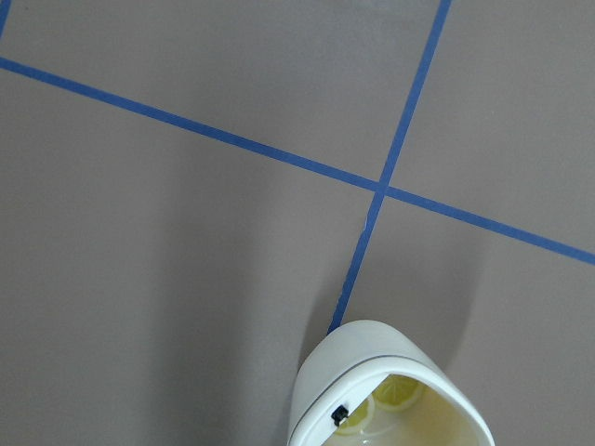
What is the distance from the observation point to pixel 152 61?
1.358 ft

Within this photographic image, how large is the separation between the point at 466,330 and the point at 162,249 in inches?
12.27

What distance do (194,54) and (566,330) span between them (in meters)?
0.46

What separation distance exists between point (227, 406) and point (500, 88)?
16.24 inches

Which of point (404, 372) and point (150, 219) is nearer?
point (404, 372)

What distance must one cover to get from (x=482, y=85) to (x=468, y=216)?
12.6 cm

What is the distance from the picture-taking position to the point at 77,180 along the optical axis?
1.376 ft

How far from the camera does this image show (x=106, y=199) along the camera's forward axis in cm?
42.0

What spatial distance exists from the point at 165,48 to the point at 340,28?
169 millimetres

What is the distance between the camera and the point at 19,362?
0.43m

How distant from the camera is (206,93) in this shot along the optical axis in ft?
1.36

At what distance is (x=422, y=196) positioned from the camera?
0.42 meters

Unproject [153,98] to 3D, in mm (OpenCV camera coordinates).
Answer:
(-140, -120, 416)

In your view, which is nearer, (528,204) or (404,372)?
(404,372)

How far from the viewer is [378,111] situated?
16.40 inches

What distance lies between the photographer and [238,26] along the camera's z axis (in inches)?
16.24

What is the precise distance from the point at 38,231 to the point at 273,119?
0.26 metres

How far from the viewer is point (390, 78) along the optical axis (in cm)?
41.5

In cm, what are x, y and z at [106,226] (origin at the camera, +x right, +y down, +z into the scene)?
(-18.9, 0.5, 42.2)

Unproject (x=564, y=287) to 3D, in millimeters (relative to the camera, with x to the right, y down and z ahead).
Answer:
(264, 66, 426)

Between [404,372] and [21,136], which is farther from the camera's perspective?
[21,136]
